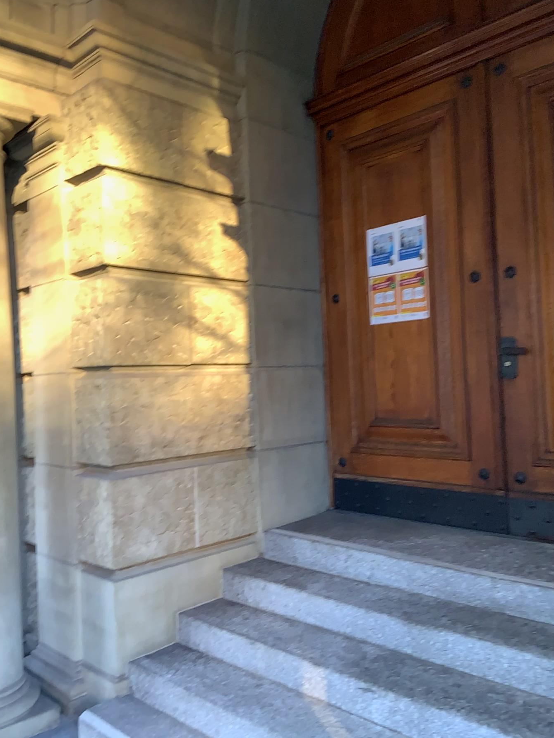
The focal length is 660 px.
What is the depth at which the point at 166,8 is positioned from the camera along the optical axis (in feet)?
12.2

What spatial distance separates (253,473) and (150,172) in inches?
72.1

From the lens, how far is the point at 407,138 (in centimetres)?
396

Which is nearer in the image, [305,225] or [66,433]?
[66,433]

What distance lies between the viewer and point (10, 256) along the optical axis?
3.32 metres

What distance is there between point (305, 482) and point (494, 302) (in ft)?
5.40

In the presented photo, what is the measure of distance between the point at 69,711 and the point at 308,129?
3.76 m

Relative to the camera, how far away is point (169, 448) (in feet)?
11.8

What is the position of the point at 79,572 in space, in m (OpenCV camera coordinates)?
(-1.05, 1.08, 3.50)

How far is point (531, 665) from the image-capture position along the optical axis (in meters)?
2.50

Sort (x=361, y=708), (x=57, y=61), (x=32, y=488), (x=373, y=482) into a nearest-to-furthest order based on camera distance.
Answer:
1. (x=361, y=708)
2. (x=57, y=61)
3. (x=32, y=488)
4. (x=373, y=482)

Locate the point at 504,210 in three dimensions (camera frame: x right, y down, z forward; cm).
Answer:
(121, -85, 351)

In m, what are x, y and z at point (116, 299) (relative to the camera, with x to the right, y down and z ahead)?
(-0.82, -0.36, 3.37)

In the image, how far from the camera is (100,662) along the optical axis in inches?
133

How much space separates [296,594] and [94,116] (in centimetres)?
270

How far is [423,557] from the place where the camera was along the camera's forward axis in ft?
10.7

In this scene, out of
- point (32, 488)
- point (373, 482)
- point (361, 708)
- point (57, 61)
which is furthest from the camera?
point (373, 482)

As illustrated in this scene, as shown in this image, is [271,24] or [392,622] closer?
[392,622]

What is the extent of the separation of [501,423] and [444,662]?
4.50 feet

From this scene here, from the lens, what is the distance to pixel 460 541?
11.3 feet

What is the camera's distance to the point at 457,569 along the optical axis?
3072mm

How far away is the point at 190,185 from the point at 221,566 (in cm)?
220

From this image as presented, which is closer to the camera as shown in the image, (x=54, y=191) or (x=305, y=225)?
(x=54, y=191)
